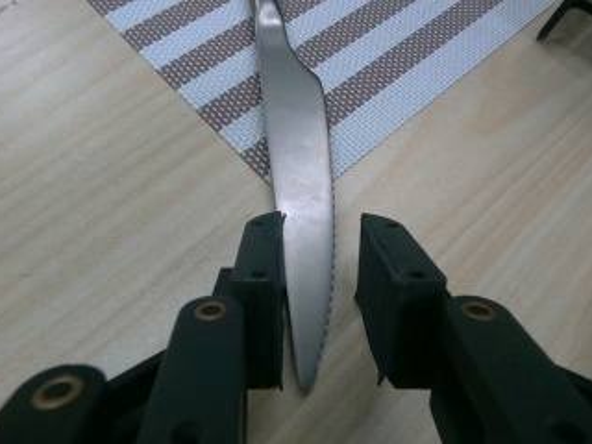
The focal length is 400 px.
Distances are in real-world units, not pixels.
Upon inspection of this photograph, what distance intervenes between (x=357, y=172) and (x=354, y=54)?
5.1cm

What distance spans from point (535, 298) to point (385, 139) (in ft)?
0.218

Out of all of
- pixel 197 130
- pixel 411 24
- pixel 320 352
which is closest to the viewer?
pixel 320 352

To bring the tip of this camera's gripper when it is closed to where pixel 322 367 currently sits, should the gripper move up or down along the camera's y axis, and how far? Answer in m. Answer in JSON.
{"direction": "down", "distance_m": 0.030}

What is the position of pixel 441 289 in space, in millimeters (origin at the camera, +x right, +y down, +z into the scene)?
(26, 12, 72)

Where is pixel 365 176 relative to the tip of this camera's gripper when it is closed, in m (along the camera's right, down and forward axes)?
(0.014, -0.022, 0.015)

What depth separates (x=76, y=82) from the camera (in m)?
0.135

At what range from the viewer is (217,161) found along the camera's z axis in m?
0.127

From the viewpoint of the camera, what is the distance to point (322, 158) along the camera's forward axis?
0.405 feet

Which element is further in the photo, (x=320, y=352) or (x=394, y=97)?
(x=394, y=97)

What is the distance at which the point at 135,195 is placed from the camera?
12.0cm

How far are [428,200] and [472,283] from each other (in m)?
0.028

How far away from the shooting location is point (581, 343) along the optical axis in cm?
11.2

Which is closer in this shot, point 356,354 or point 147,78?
point 356,354

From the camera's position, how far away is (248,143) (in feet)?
0.425

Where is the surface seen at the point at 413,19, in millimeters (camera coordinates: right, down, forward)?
(47, -80, 159)

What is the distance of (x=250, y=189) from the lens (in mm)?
124

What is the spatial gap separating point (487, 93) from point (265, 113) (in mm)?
83

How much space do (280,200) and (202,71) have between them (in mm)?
68

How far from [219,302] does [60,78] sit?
0.371ft

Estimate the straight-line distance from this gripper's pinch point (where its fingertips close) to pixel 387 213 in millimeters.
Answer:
25

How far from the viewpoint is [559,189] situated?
13.2 centimetres

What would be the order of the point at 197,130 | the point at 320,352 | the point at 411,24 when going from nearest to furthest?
1. the point at 320,352
2. the point at 197,130
3. the point at 411,24

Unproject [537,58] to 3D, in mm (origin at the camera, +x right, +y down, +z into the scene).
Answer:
(94, -64, 156)

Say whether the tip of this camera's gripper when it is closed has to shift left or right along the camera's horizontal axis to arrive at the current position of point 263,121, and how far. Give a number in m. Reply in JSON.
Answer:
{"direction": "left", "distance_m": 0.019}

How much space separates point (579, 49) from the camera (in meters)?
0.159

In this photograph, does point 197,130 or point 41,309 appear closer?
point 41,309
